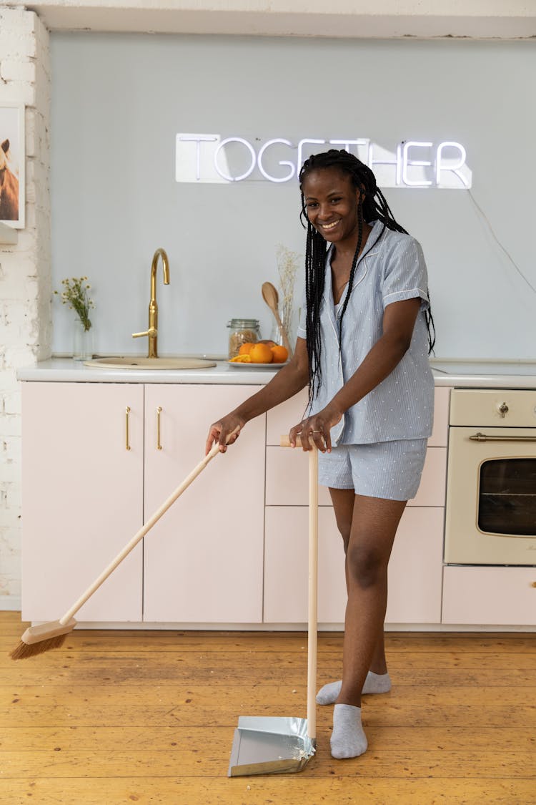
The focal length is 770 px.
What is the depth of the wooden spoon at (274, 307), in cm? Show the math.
Edges: (270, 282), (288, 355)
Actual span across the line of sight ≈ 28.6 cm
Apparent span = √((288 − 270)² + (355 − 282)²) = 75 px
Distance from the camera = focal length × actual span ÷ apparent span = 770 × 28.6 ÷ 75 = 293.6 cm
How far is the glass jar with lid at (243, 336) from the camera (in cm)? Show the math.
Edges: (232, 318), (232, 358)
Actual span across the line of sight ≈ 15.0 cm
Apparent span = 358 − 318 = 40 px
Distance from the camera = focal length × actual span ÷ apparent span = 770 × 15.0 ÷ 40 = 288.8 cm
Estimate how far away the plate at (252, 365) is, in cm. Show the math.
Edges: (227, 365), (283, 366)
Actual span across the line of sight ≈ 19.4 cm
Apparent span = √((283 − 227)² + (366 − 365)²) = 56 px
Distance from the camera = focal length × actual span ÷ apparent span = 770 × 19.4 ÷ 56 = 266.7 cm
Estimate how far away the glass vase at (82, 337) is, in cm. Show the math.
Edges: (79, 320), (79, 360)
Actual span across the line of sight ≈ 15.5 cm
Apparent span = 360 − 320 = 40 px
Distance from the camera = focal length × actual span ÷ apparent span = 770 × 15.5 ÷ 40 = 298.4 cm
